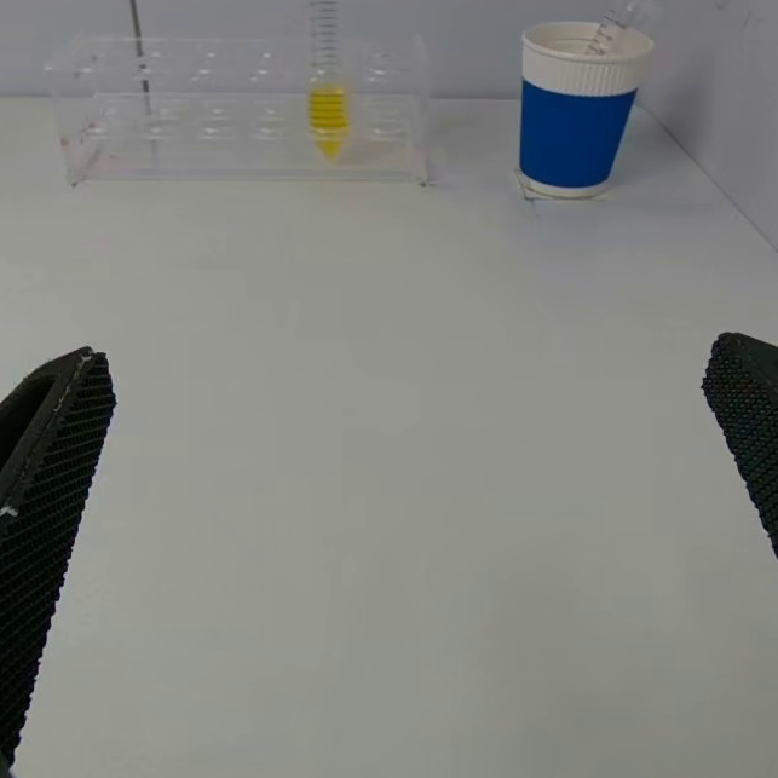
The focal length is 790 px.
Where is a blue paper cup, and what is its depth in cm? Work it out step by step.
Position in the image: (581, 87)
Edges: (583, 196), (588, 22)
Span in pixels = √((588 − 583)² + (196 − 22)²) = 174 px
True span ≈ 10.8 cm
Depth = focal length × true span / span in pixels = 790 × 10.8 / 174 = 49.0 cm
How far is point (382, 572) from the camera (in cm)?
26.9
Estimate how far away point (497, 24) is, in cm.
62.5
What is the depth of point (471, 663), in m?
0.242
